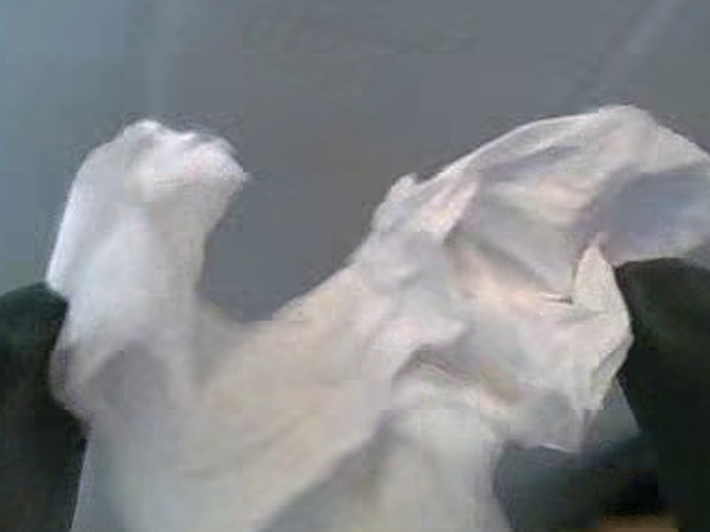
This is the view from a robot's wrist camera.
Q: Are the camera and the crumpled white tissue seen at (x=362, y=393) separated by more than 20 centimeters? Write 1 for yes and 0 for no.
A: 0
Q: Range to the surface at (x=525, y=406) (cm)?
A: About 8.9 centimeters.
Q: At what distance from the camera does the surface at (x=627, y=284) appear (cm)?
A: 9.1 centimeters from the camera.
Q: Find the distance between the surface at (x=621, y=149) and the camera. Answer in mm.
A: Estimated at 98 millimeters.
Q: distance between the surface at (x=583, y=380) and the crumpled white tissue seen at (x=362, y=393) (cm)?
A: My estimate is 2.6 centimeters.
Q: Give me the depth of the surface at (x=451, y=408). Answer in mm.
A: Roughly 91 millimeters.
